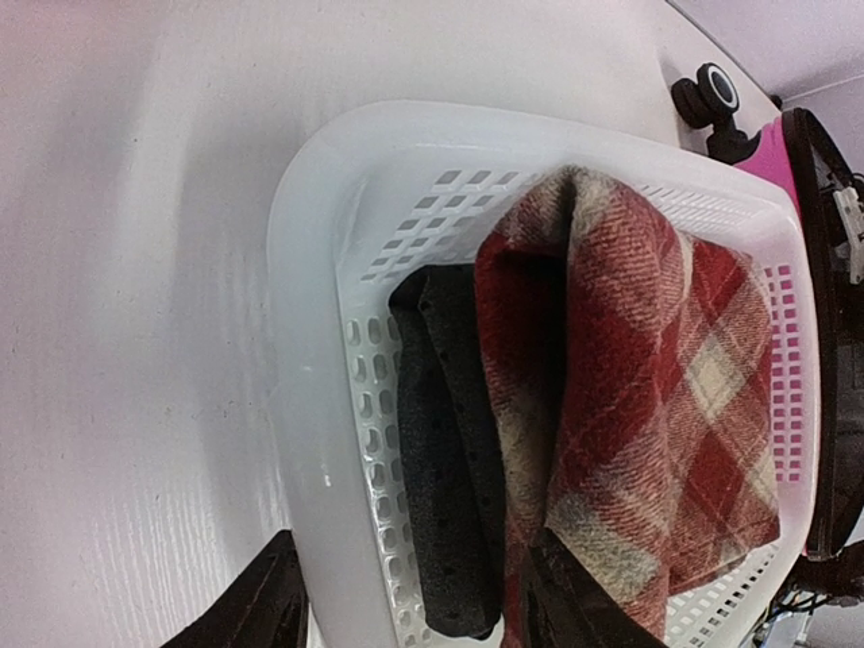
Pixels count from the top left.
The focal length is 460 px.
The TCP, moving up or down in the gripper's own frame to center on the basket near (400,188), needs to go 68 mm up.
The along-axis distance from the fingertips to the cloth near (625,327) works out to 43 mm.
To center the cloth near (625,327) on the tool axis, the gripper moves 57 mm to the right and 34 mm up.
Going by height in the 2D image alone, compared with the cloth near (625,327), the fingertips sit lower.
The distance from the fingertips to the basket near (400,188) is 88 mm.
